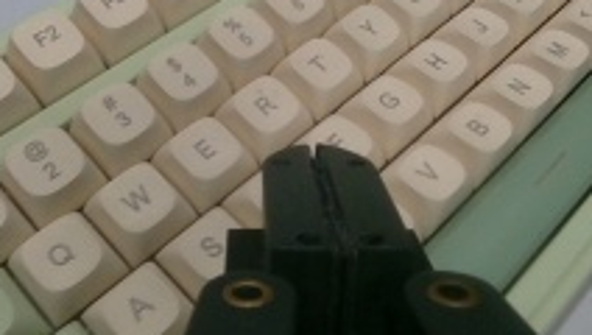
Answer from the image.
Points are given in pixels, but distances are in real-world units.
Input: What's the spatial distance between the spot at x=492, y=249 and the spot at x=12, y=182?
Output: 10.2 cm
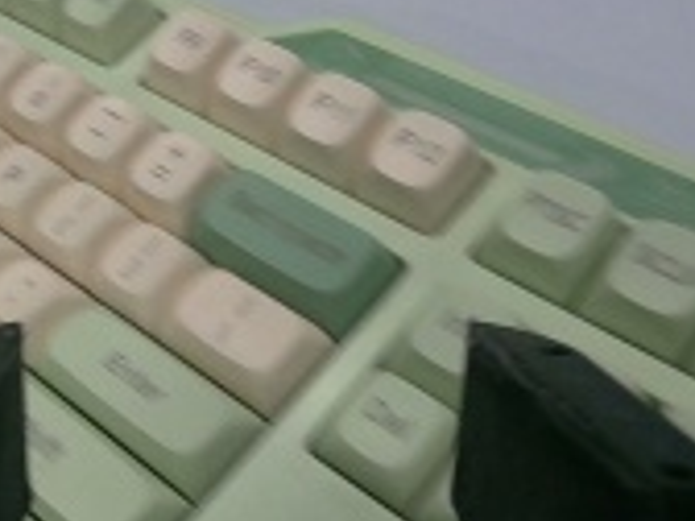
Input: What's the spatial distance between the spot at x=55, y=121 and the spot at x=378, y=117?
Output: 6.7 cm
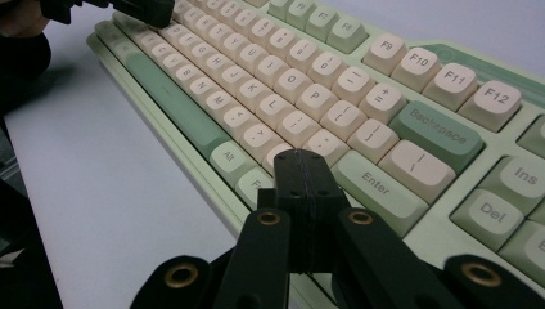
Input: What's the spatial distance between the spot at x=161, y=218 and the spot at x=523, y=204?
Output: 17.2 cm
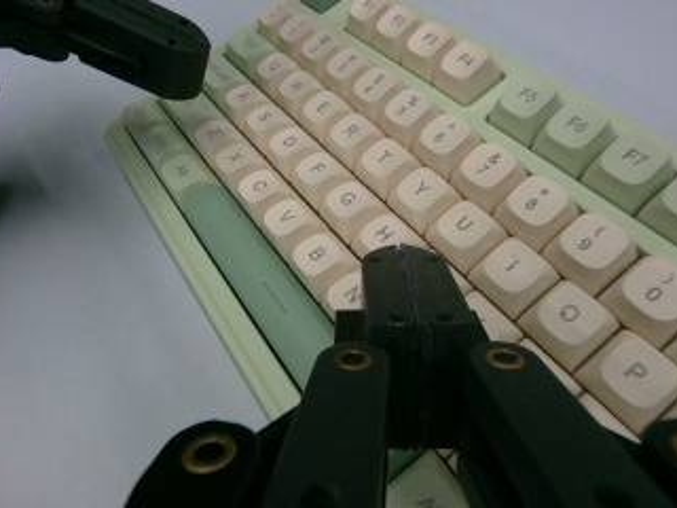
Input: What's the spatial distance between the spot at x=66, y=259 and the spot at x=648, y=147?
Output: 22.5 cm
